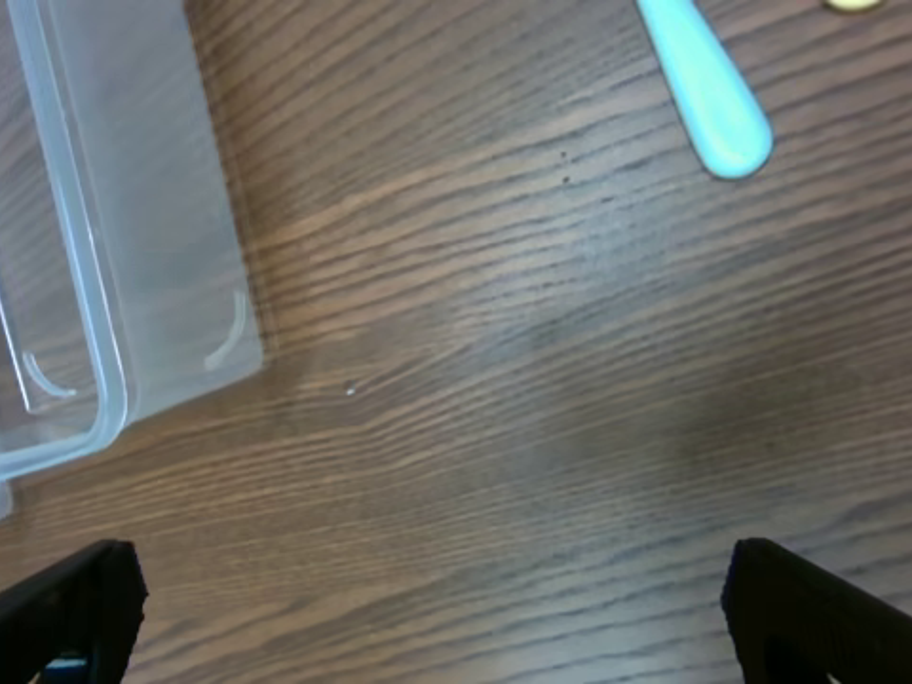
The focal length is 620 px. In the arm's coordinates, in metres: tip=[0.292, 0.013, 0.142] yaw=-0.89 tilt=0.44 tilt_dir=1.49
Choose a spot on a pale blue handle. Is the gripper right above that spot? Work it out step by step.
Pale blue handle: at (724, 116)
Going straight down, the gripper lands at: (555, 383)
Offset right in the picture ~ 0.053 m
Offset up in the picture ~ 0.094 m
Picture right, in the arm's axes = (cos(yaw), sin(yaw)) = (cos(-0.89), sin(-0.89)) = (0.629, -0.777)
Picture up, in the arm's axes = (-sin(yaw), cos(yaw)) = (0.777, 0.629)
Move = offset right * picture right + offset up * picture up = 0.053 * (0.629, -0.777) + 0.094 * (0.777, 0.629) = (0.106, 0.018) m
New position = tip + move = (0.292, 0.013) + (0.106, 0.018) = (0.398, 0.031) m
Length of the move = sqrt(0.106**2 + 0.018**2) = 0.108 m
Lined up (within 0.02 m)? 0.108 >= 0.02, so no
